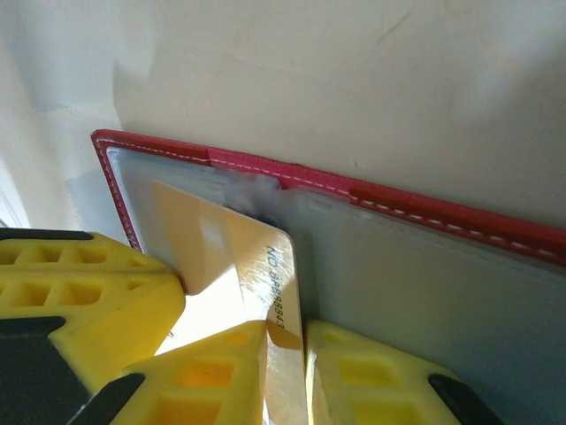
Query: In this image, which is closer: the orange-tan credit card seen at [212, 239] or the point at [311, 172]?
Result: the point at [311, 172]
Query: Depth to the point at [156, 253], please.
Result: approx. 5in
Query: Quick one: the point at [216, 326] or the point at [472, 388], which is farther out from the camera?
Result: the point at [216, 326]
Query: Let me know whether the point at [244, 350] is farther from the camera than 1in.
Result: yep
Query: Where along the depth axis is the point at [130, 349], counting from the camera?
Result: approx. 4in
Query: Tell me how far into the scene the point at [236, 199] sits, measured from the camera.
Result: approx. 3in
